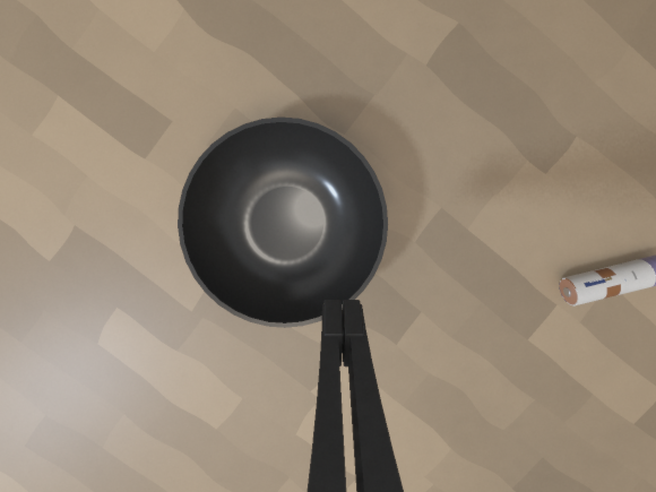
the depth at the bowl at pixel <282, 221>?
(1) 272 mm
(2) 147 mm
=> 1
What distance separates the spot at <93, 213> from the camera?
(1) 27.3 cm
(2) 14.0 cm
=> 1
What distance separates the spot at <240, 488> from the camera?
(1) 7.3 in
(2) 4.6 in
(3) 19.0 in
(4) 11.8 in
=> 4
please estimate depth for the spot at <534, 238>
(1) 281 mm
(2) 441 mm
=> 1
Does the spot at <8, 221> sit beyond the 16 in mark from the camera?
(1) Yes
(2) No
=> 2
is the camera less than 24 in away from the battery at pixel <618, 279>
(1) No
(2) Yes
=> 2
